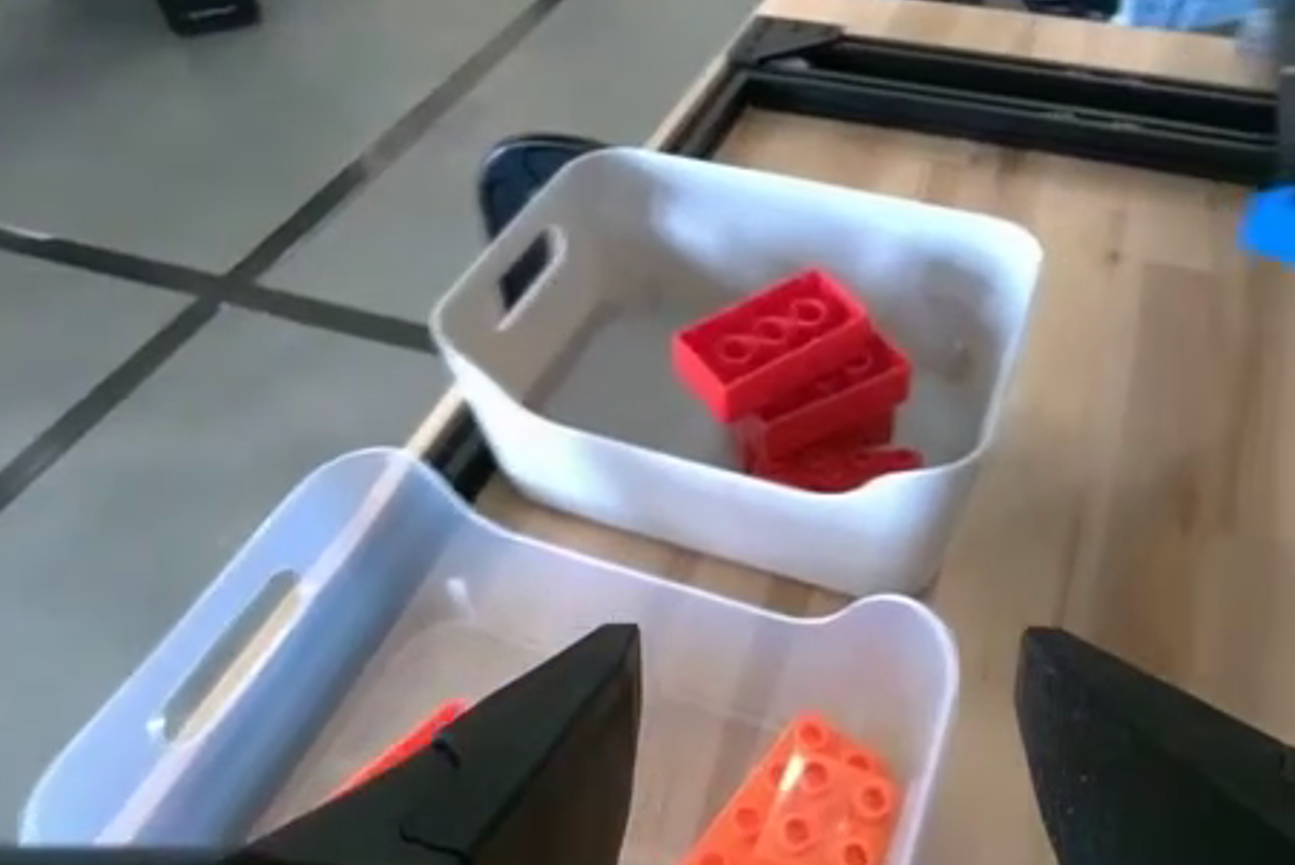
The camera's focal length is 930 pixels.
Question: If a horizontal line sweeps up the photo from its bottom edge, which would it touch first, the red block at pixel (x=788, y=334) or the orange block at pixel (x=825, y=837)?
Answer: The orange block

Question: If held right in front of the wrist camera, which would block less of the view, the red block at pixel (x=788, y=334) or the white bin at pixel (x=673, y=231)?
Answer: The red block

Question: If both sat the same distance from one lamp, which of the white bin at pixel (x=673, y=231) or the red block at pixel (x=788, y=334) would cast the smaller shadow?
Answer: The red block

